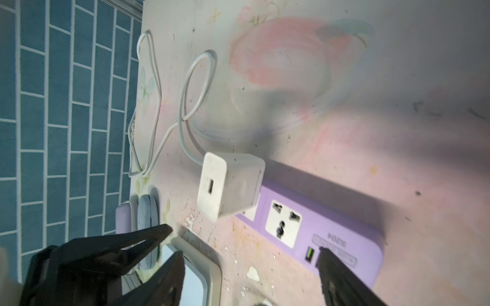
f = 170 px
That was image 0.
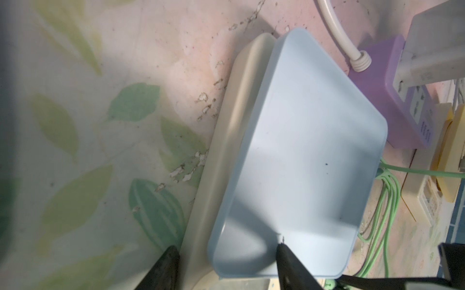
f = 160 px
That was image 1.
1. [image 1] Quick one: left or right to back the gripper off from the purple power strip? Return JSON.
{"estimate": "left"}
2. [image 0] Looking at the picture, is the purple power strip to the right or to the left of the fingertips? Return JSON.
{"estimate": "right"}
